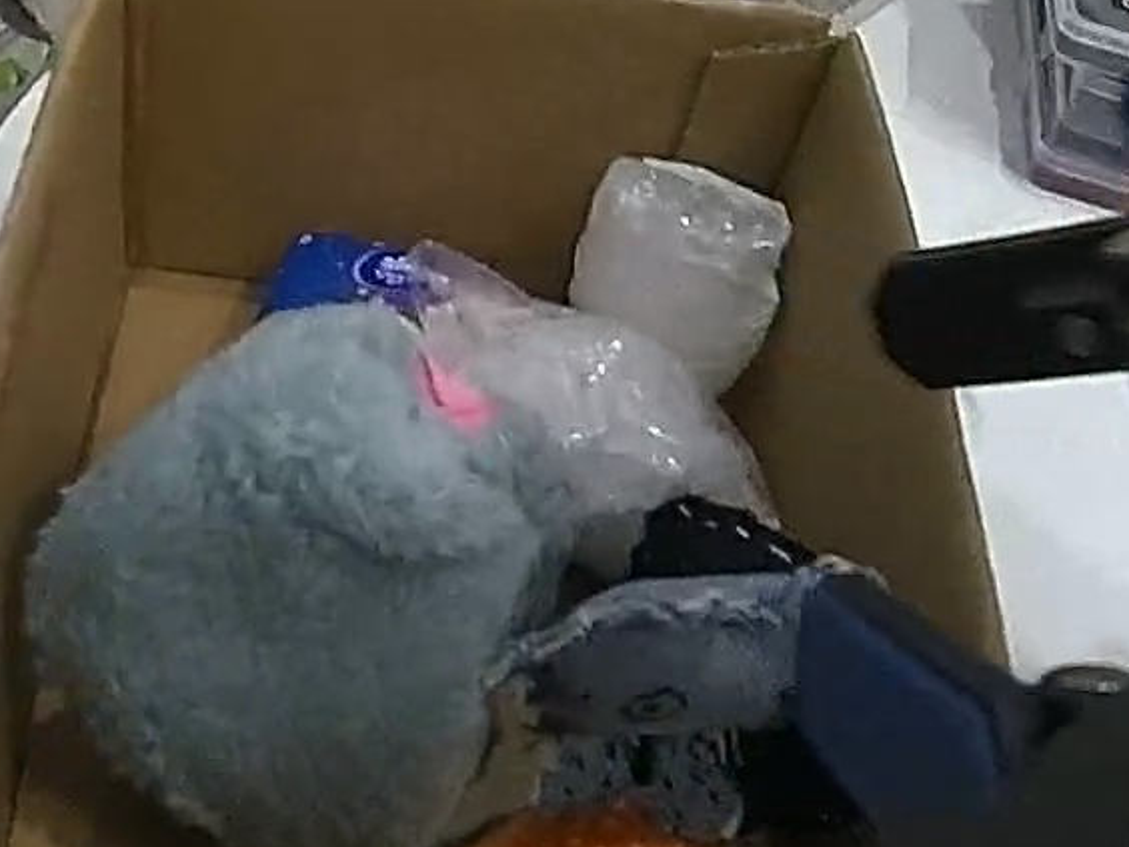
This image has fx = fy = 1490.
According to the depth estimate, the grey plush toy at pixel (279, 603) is 20 cm from the camera.
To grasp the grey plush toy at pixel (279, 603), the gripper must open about 7 cm.
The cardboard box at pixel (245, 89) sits 31 cm from the camera.
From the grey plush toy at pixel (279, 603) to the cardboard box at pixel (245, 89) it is 14 cm.
